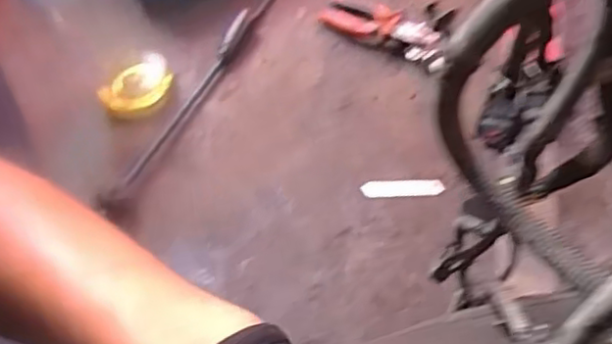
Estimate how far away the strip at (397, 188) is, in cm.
90.3
